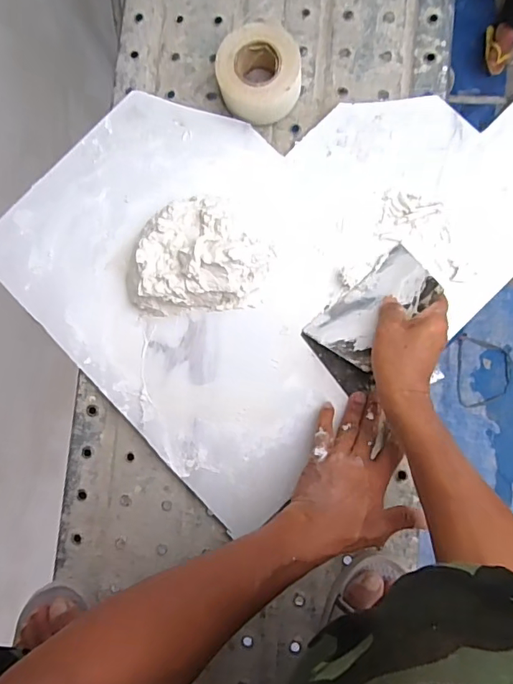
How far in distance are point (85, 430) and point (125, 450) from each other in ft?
0.19

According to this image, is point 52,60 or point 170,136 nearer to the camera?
point 170,136

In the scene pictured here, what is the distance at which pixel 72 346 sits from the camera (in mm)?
606

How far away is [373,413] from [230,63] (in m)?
0.45

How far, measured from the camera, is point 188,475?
1.926 ft

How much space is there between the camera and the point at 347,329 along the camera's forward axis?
0.56 metres

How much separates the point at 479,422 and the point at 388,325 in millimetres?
2340

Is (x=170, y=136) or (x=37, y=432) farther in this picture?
(x=37, y=432)

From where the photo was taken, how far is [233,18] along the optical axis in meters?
0.66

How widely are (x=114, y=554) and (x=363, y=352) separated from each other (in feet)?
1.28

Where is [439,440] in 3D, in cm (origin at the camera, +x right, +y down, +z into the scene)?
(16.8, 9.0, 44.8)

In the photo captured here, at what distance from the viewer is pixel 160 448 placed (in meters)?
0.59

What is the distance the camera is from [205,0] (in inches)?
26.48

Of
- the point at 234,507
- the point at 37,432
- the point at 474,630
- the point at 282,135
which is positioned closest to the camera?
the point at 474,630

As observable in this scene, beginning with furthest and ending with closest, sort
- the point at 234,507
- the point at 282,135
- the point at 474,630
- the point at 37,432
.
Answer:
1. the point at 37,432
2. the point at 282,135
3. the point at 234,507
4. the point at 474,630

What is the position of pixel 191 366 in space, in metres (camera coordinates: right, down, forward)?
(-0.079, 0.030, 0.597)

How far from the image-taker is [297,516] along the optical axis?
465mm

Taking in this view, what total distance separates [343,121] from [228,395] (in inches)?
14.65

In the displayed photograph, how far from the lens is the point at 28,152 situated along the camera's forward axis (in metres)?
1.55

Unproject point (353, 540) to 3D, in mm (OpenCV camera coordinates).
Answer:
(95, 194, 478)

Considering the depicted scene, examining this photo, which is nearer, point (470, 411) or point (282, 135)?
point (282, 135)

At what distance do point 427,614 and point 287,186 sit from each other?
1.692 feet

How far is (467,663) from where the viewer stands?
0.19 metres
